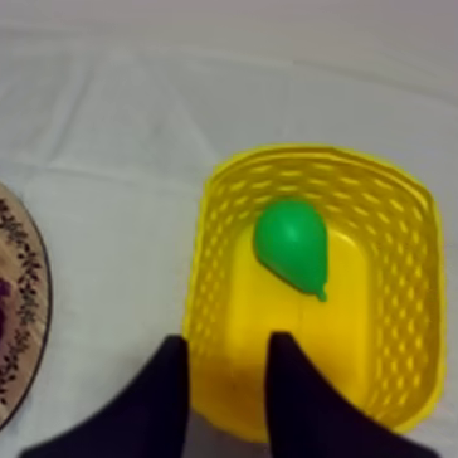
(1) Is the green toy pear more than 1 inch wide, edge to edge? (yes/no)
Solution: Yes.
(2) How far from the camera would you say the green toy pear is? I need it in inches.
Solution: The green toy pear sits about 15.3 inches away.
(3) Calculate the distance from the yellow lattice basket at (409, 290) to the green toy pear at (291, 245). I need it in inches.
Solution: Around 4.0 inches, point to point.
